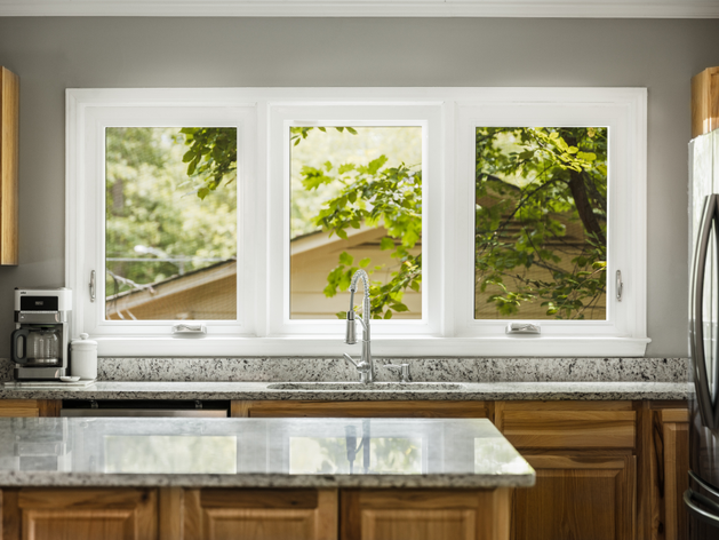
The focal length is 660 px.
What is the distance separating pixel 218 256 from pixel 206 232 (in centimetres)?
13

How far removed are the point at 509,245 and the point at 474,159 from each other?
43cm

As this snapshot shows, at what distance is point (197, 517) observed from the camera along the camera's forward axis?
4.56 ft

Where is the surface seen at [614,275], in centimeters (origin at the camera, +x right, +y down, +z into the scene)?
(119, 2, 309)

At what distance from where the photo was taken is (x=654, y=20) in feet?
10.0

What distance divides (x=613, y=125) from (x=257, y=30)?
1701 millimetres

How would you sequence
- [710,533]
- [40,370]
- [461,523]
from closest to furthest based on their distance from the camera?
[461,523], [710,533], [40,370]

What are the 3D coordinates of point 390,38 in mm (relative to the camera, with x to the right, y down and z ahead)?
(141, -1060, 3024)

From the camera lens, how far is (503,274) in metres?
3.12

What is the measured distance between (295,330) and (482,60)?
1.53 m

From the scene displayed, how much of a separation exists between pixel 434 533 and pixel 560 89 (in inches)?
89.5

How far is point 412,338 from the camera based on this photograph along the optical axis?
3.06m

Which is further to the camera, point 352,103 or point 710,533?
point 352,103

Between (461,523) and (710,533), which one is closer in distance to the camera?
(461,523)

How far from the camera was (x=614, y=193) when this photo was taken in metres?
3.09

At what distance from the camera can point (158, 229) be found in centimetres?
313

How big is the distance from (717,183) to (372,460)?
5.00 ft

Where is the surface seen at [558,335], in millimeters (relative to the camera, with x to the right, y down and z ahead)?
(931, 308, 3096)

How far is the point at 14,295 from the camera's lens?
2983 millimetres

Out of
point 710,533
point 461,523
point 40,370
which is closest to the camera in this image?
point 461,523

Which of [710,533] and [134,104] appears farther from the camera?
[134,104]

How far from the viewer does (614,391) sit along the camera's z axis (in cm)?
260

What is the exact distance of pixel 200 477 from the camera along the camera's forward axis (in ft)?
4.31
